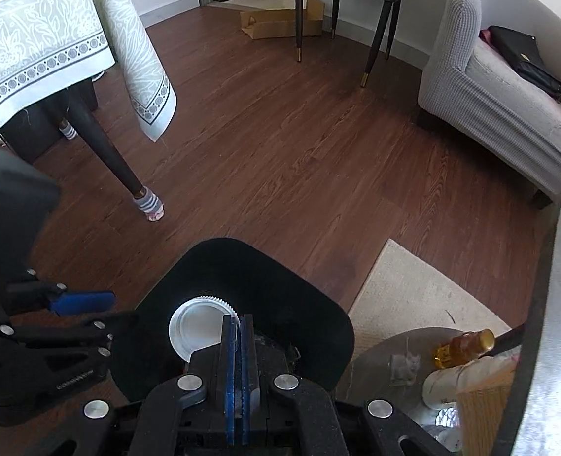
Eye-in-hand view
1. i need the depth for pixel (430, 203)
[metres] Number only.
0.777
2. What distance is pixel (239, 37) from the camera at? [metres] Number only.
1.280
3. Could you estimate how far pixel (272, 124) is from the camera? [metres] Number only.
0.891
